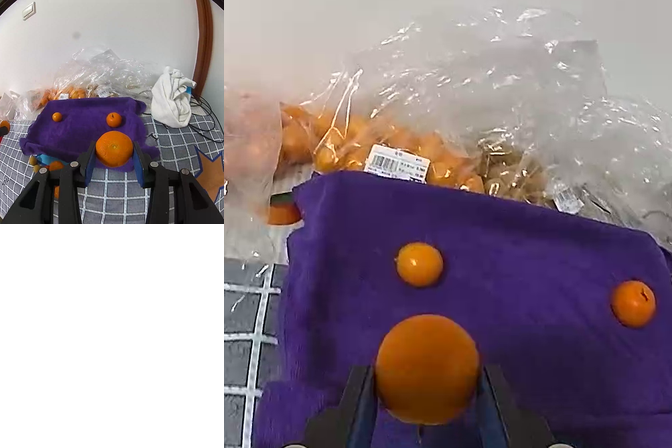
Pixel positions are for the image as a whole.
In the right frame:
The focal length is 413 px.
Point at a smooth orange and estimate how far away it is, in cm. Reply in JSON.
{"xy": [425, 368], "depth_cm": 11.3}
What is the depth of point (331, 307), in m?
0.27
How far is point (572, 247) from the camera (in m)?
0.39
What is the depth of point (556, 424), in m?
0.24
